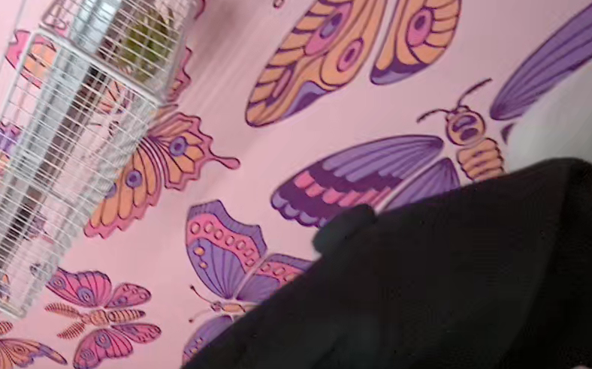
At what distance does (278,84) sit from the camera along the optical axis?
0.485 meters

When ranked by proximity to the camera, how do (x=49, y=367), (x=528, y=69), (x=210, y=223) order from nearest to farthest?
1. (x=528, y=69)
2. (x=210, y=223)
3. (x=49, y=367)

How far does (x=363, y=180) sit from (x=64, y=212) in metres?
0.348

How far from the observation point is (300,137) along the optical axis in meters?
0.517

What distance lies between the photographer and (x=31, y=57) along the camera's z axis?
0.464 m

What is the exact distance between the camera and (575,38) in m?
0.464

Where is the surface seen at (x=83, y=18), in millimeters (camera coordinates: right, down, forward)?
(-175, -131, 394)

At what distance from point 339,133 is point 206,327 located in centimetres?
33.2

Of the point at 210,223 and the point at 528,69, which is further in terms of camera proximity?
the point at 210,223

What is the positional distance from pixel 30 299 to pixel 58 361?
423mm

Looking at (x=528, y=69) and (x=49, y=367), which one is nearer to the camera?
(x=528, y=69)

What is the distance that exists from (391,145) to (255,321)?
43.1cm

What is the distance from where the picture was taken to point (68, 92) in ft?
1.435

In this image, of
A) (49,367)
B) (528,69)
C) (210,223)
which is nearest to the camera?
(528,69)

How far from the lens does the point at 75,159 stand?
0.527 meters

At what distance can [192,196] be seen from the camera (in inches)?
22.19

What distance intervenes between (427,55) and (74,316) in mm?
562

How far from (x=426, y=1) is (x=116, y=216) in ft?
1.249

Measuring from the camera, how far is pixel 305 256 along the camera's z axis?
0.608m

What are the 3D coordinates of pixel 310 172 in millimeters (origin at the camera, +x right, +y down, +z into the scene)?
(10, -12, 541)

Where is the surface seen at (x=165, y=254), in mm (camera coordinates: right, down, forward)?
(-163, 83, 618)

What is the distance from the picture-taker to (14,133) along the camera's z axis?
0.516 m

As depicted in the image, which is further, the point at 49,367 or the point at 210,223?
the point at 49,367
